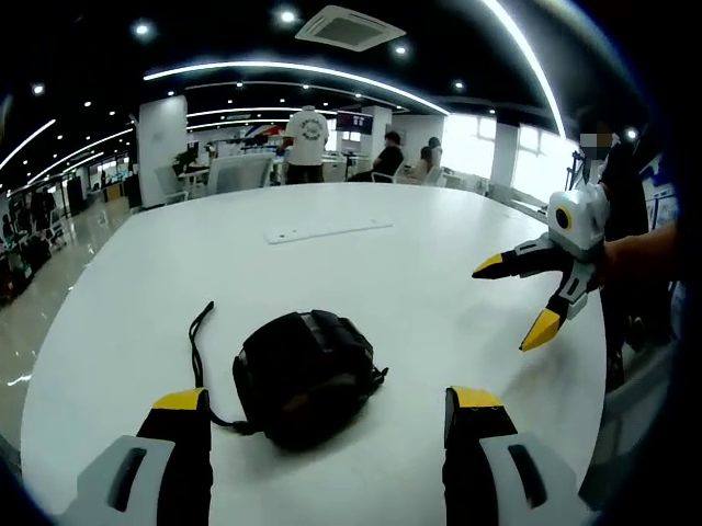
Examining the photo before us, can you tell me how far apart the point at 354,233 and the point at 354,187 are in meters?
0.54

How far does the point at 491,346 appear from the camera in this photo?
8.42 inches

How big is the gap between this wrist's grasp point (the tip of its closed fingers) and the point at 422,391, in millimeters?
99

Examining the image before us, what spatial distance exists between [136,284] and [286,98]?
661.3 cm

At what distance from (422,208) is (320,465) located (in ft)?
2.46

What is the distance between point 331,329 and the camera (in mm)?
125

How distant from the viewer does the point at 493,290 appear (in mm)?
313

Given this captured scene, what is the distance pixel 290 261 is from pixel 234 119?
259.91 inches

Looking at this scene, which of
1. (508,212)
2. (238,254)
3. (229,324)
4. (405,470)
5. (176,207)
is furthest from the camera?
(508,212)

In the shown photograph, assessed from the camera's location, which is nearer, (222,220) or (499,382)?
(499,382)

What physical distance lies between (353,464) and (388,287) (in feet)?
0.74

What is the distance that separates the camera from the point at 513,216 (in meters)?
0.90

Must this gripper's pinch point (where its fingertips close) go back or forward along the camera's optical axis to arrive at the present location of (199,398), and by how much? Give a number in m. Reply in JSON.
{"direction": "back", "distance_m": 0.036}

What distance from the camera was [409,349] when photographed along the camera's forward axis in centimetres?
21.6

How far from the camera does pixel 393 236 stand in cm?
46.9

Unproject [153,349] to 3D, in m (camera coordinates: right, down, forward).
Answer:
(-0.193, 0.076, 0.181)

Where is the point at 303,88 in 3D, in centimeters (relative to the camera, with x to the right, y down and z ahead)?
(-81.2, -457.5, 424.6)

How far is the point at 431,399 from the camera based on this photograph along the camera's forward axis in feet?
0.55

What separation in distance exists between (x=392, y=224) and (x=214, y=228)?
1.355 ft

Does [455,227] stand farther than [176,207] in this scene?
No

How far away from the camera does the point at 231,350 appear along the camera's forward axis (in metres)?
0.20

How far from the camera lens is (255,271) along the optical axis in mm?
324

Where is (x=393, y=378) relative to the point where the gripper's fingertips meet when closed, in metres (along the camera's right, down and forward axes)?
(0.046, 0.030, 0.071)

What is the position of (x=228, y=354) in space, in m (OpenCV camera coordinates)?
(-0.102, 0.073, 0.195)

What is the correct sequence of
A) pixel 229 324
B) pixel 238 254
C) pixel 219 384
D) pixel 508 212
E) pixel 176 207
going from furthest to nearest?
1. pixel 508 212
2. pixel 176 207
3. pixel 238 254
4. pixel 229 324
5. pixel 219 384

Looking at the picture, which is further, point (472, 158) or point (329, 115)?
point (329, 115)

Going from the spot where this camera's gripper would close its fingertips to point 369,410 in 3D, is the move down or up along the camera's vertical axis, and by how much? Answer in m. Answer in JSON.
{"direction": "down", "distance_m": 0.045}
